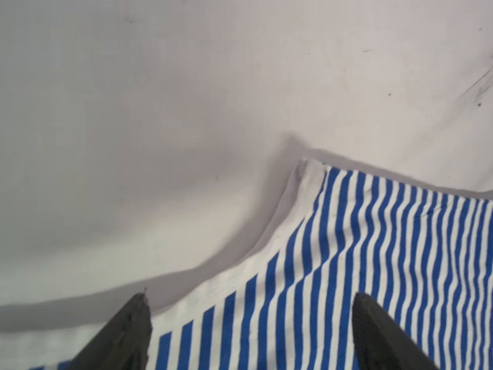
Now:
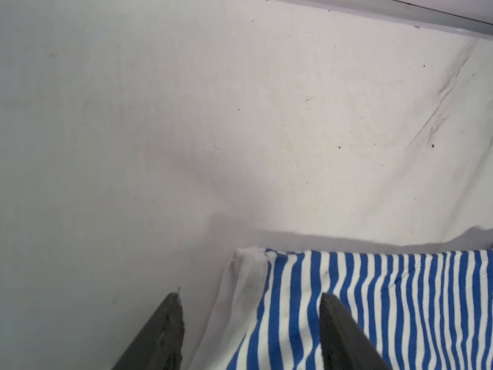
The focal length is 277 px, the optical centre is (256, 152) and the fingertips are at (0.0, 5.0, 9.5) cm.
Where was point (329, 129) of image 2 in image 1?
[382, 78]
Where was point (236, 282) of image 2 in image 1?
[300, 180]
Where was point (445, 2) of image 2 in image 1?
out of view
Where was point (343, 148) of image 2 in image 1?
[393, 96]
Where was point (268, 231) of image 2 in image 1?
[326, 151]
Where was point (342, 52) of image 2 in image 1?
[401, 12]
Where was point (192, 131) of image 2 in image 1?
[273, 67]
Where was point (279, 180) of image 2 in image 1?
[338, 114]
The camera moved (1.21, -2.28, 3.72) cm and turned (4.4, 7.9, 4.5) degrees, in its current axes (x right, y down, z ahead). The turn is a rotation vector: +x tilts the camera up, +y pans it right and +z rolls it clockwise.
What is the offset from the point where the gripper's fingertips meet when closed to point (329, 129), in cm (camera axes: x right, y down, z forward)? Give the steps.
In image 1: (382, 78)
Lens distortion: small, but non-square pixels can throw off triangulation
Estimated depth: about 14.2 cm
Right of the camera = (x - centre x) * depth / focal length = (329 - 256) * 14.2 / 277 = 3.7 cm
Down from the camera = (y - centre y) * depth / focal length = (129 - 152) * 14.2 / 277 = -1.2 cm
From the fingertips = (right, down, depth) - fingertips = (3.7, -1.2, 14.2) - (0.0, 5.0, 9.5) = (3.7, -6.2, 4.7) cm
Between the fingers? no
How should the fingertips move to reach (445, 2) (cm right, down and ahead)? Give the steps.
In image 1: out of view, so can't triangulate
Estimated depth: about 19.6 cm
Right of the camera: about 13.4 cm
Down from the camera: about -9.9 cm
From the fingertips = (right, down, depth) - fingertips = (13.4, -9.9, 19.6) - (0.0, 5.0, 9.5) = (13.4, -14.9, 10.1) cm
Between the fingers? no
